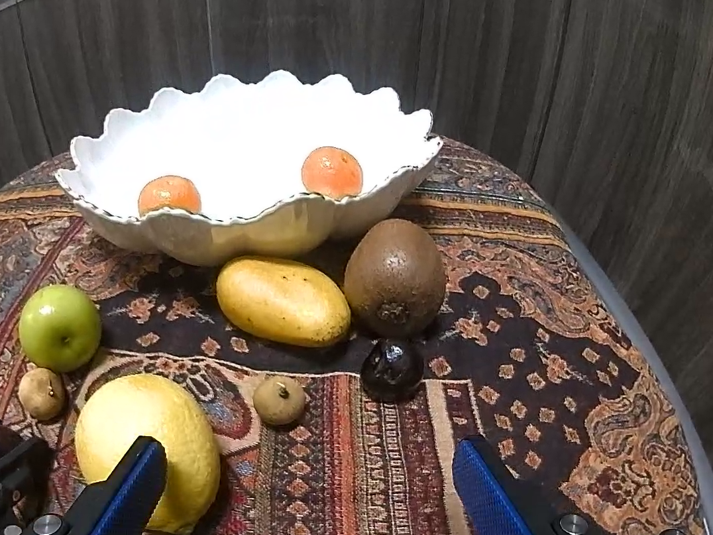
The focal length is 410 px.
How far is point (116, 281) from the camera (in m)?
0.253
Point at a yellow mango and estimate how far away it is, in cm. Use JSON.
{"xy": [275, 299], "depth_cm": 19.8}
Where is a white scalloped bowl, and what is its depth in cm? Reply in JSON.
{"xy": [242, 140], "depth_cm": 37.5}
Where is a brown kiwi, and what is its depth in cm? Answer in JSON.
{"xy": [396, 272], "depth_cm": 18.7}
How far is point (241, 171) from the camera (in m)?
0.342
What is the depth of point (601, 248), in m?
0.333
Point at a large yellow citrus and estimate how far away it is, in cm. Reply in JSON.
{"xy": [142, 404], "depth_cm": 13.4}
